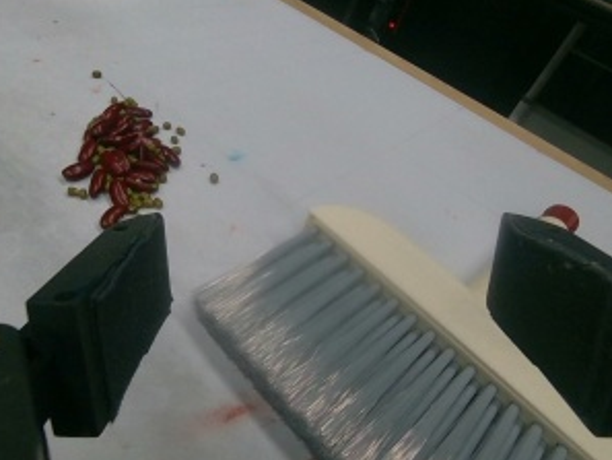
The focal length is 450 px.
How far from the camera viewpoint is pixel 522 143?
1.365ft

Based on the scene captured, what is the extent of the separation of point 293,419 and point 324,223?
0.284 feet

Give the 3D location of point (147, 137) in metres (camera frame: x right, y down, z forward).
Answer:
(-0.085, -0.050, 0.237)

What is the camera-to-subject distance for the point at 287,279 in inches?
7.33

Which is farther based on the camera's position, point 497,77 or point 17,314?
point 497,77

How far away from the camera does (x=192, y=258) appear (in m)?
0.19

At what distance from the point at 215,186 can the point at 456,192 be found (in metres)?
0.17

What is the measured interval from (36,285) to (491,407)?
0.17 meters

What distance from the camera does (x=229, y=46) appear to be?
371mm

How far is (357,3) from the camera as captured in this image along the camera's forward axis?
5.551ft

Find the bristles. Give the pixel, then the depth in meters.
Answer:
(394, 341), 0.172 meters

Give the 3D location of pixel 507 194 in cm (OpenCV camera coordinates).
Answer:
(14.8, -2.6, 33.1)

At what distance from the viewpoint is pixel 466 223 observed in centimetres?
28.4

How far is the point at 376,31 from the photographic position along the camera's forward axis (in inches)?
74.11

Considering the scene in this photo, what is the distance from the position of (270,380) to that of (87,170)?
13.2cm

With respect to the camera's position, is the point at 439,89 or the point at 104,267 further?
the point at 439,89

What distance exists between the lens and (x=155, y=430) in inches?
5.45

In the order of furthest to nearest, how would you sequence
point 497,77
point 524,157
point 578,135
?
point 497,77 > point 578,135 > point 524,157
